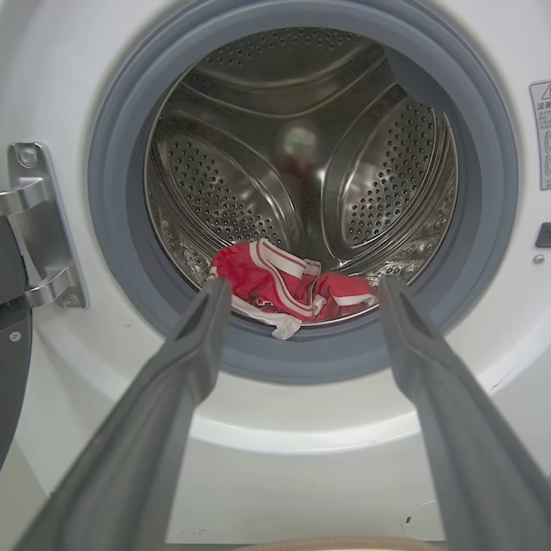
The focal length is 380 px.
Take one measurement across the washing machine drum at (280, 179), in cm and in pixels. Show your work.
Actual size ≈ 32.9 cm
Opposite edges: (90, 182), (516, 176)
Size in the image = √((516 - 90)² + (182 - 176)²) = 426 px
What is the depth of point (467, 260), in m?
0.330
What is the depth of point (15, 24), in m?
0.232
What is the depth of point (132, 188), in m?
0.309
